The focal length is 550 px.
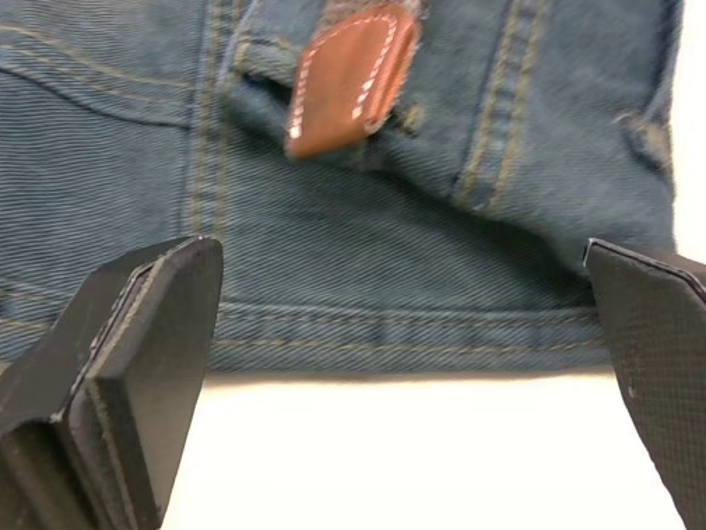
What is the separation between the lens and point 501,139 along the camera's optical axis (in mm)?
135

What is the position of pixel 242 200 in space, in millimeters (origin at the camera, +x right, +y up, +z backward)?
(-28, 16, -138)

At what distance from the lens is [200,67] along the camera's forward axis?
152mm

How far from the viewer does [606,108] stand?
0.490ft

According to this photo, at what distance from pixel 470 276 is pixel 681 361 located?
0.235ft

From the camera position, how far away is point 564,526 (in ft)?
0.428

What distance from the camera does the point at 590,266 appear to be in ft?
0.323

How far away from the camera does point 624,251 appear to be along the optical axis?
0.087m

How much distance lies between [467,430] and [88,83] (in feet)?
0.444

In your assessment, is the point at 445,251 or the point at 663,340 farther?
the point at 445,251

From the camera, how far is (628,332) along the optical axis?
0.085 meters

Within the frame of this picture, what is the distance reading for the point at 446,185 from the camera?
0.135m

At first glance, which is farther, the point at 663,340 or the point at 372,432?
the point at 372,432

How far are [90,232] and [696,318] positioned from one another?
0.125m

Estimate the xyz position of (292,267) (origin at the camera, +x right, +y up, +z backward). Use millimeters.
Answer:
(-15, -1, -137)

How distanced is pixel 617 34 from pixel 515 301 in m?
0.087

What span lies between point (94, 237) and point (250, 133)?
0.152ft

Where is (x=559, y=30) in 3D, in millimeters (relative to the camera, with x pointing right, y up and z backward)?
(58, 66, -151)

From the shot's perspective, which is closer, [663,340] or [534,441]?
[663,340]

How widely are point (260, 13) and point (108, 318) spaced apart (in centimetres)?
11.4

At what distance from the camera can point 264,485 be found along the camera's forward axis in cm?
12.9
